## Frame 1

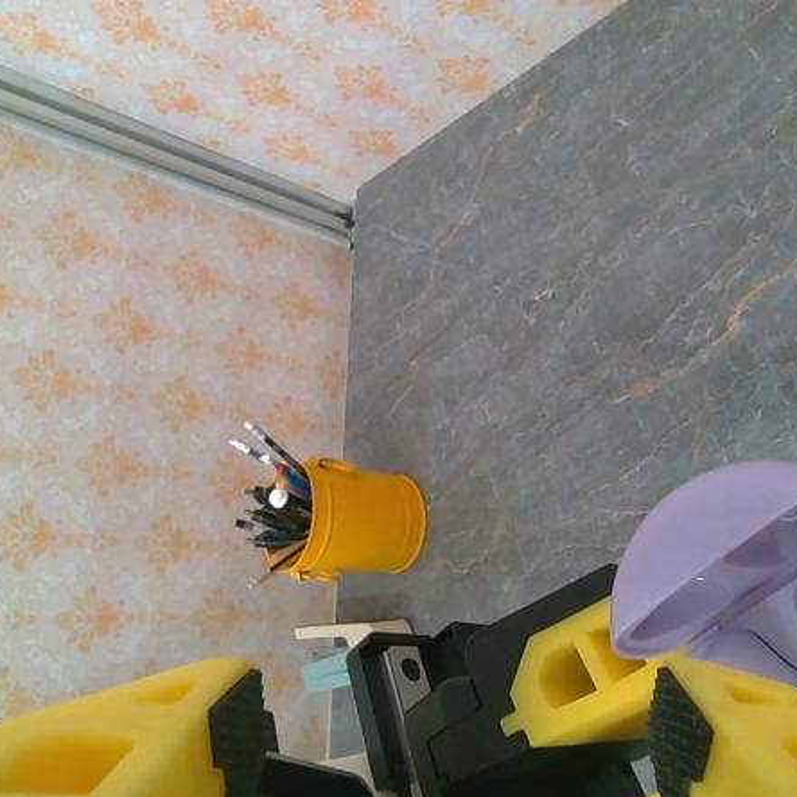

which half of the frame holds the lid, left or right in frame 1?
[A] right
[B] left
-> [A] right
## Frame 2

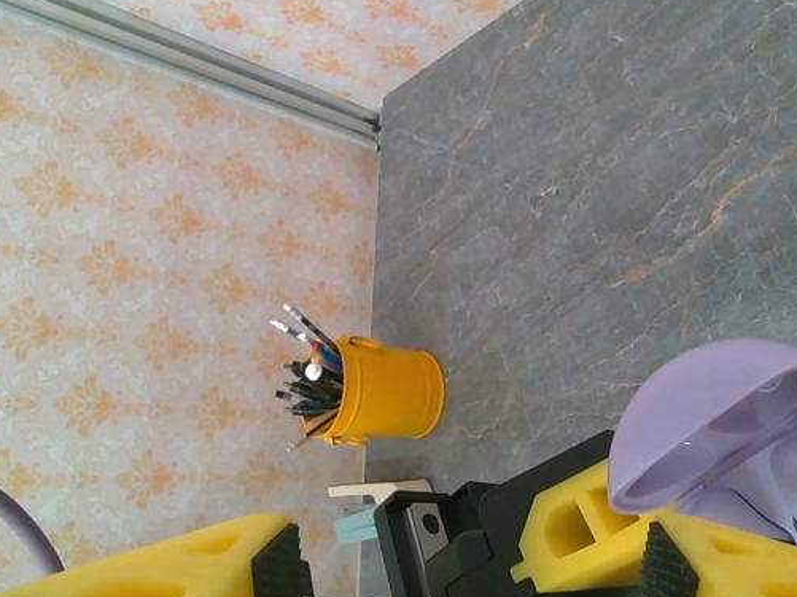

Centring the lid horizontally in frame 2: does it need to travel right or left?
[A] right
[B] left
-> [B] left
